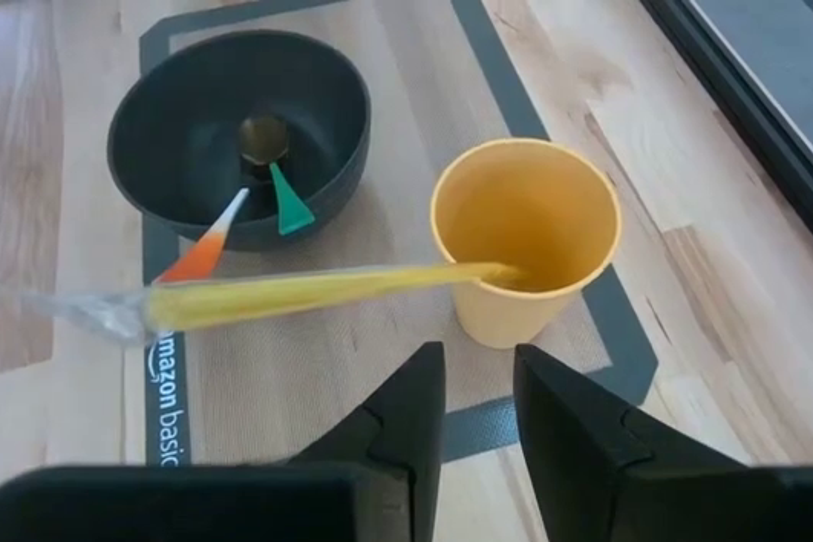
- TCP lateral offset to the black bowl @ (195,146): 0.168 meters to the left
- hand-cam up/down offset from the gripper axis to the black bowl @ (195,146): 0.023 meters up
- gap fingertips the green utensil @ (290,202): 0.170 meters
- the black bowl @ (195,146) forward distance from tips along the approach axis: 0.239 meters
